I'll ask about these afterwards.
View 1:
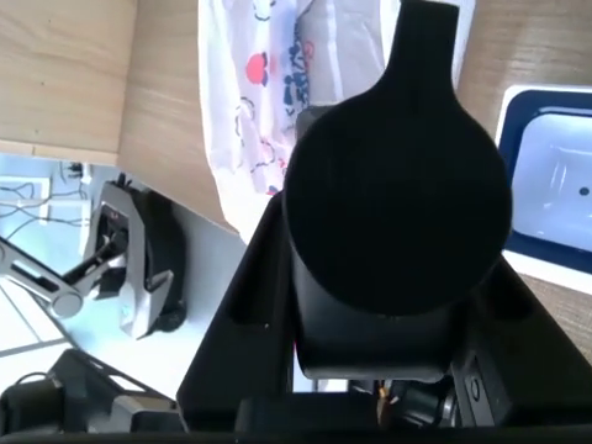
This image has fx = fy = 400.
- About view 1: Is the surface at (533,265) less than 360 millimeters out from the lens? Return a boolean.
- True
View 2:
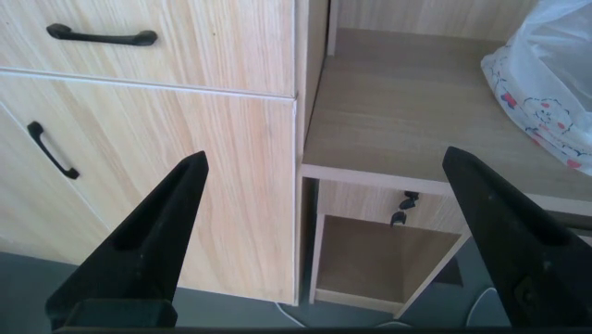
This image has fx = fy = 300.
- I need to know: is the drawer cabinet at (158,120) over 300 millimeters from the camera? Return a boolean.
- True
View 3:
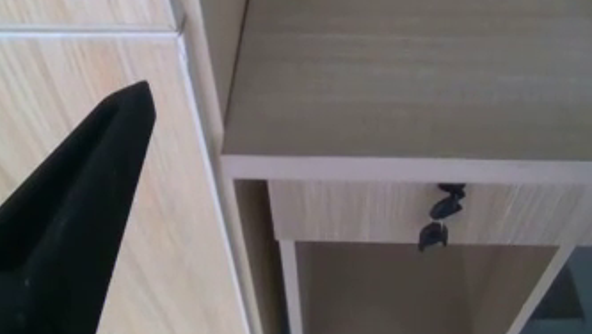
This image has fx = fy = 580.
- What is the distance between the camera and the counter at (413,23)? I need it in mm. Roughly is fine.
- Approx. 510 millimeters
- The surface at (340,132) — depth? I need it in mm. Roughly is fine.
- Approx. 441 millimeters
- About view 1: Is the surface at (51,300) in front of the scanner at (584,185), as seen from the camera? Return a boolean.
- False
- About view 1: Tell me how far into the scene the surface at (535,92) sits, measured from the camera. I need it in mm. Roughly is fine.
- Approx. 206 millimeters
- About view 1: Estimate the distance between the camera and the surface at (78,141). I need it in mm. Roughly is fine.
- Approx. 633 millimeters
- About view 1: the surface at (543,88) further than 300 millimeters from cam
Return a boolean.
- False
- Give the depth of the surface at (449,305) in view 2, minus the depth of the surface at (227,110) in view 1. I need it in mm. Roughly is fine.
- 638 millimeters
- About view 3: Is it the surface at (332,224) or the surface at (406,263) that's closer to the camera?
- The surface at (332,224)
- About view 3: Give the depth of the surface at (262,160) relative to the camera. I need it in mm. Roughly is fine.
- Approx. 437 millimeters
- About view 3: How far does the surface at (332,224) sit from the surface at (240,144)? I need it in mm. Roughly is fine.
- Approx. 136 millimeters
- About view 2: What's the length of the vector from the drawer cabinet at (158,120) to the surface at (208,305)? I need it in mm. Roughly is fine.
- Approx. 809 millimeters
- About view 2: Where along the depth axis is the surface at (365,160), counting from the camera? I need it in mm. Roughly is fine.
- Approx. 464 millimeters
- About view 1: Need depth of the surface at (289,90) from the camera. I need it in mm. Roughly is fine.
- Approx. 396 millimeters
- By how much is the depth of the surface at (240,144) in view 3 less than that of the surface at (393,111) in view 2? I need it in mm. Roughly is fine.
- 102 millimeters
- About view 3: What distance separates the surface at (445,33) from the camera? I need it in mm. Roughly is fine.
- Approx. 503 millimeters
